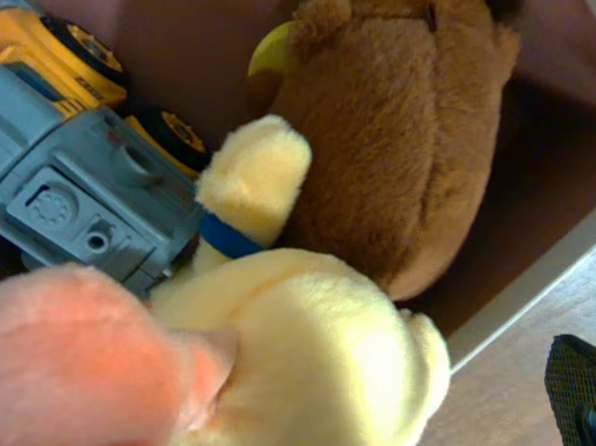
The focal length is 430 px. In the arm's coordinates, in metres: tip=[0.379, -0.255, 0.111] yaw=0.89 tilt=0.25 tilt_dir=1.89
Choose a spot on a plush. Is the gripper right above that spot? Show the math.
Plush: pixel (404, 52)
Going straight down, the gripper lands at: (346, 360)
Gap right in the image ≈ 0.019 m
Gap up in the image ≈ 0.068 m
Image right, in the arm's axes = (cos(yaw), sin(yaw)) = (cos(0.89), sin(0.89)) = (0.629, 0.777)
Image up, in the arm's axes = (-sin(yaw), cos(yaw)) = (-0.777, 0.629)
Move = gap right × image right + gap up × image up = 0.019 × (0.629, 0.777) + 0.068 × (-0.777, 0.629) = (-0.041, 0.058) m
Target = tip + move = (0.379, -0.255) + (-0.041, 0.058) = (0.338, -0.197) m
Length of the move = √((-0.041)² + 0.058²) = 0.071 m
Lined up (within 0.02 m)? 0.071 ≥ 0.02, so no
